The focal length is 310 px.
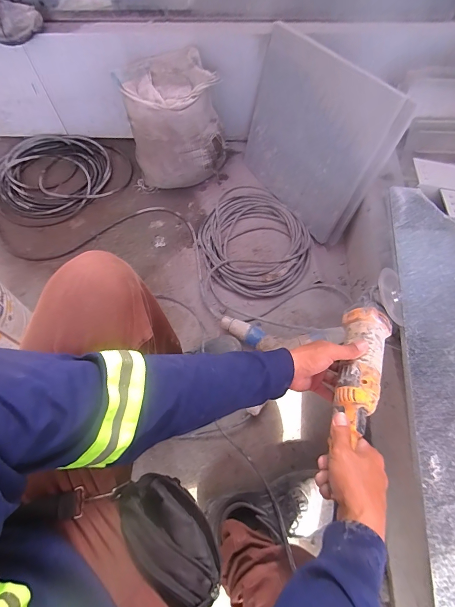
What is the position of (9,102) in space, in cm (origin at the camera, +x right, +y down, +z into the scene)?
(-80.0, -73.8, 115.4)

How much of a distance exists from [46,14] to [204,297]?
100.6 centimetres

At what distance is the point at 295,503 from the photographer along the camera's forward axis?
615 mm

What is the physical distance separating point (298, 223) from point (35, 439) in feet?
3.029

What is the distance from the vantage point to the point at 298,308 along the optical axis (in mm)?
899

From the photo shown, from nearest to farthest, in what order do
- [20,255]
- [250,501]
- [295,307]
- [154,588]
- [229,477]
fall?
1. [154,588]
2. [250,501]
3. [229,477]
4. [295,307]
5. [20,255]

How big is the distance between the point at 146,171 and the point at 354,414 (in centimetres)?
99.4

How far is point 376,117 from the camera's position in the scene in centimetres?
71.3

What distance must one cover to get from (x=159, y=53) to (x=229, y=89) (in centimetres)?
24.4

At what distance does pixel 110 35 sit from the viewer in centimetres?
97.0

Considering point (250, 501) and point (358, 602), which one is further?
point (250, 501)

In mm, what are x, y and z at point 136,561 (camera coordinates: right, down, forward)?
(-99, 280, 342)

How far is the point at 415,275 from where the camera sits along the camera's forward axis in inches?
23.39

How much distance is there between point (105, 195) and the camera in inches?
43.52

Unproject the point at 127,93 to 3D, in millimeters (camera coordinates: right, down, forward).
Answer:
(-287, -604, 904)

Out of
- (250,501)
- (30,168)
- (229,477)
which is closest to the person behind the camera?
(250,501)

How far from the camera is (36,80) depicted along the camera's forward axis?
1.100 metres

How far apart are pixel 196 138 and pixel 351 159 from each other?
1.596 feet

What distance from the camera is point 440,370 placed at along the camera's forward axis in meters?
0.516

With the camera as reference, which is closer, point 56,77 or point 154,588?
point 154,588

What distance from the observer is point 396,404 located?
2.020ft

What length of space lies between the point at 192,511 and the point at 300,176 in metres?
0.901

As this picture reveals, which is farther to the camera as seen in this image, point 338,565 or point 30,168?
point 30,168
